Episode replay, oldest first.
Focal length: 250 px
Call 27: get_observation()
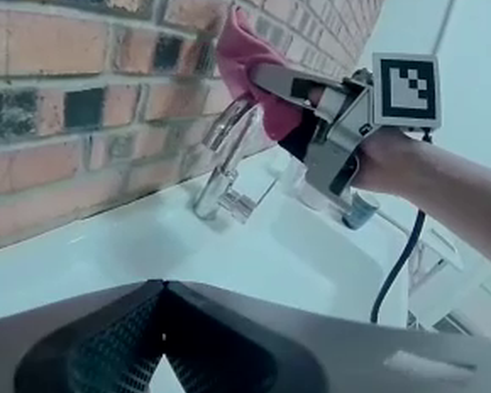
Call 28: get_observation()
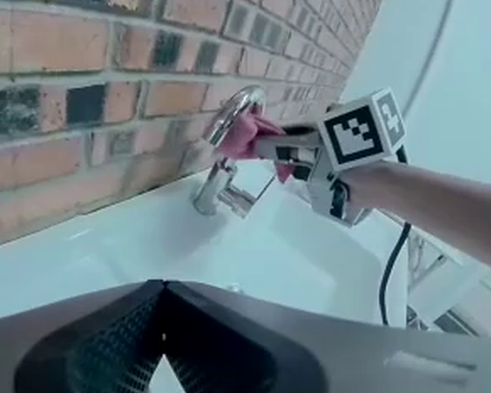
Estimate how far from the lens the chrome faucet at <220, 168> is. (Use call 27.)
43.4 centimetres, roughly.
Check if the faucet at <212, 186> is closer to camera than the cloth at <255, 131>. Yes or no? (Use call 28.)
no
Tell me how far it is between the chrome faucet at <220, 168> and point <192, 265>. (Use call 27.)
Looks like 16.6 centimetres.
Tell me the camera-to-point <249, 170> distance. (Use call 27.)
Around 68.3 centimetres.
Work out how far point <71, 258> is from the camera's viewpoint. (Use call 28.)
I'd say 27.0 centimetres.
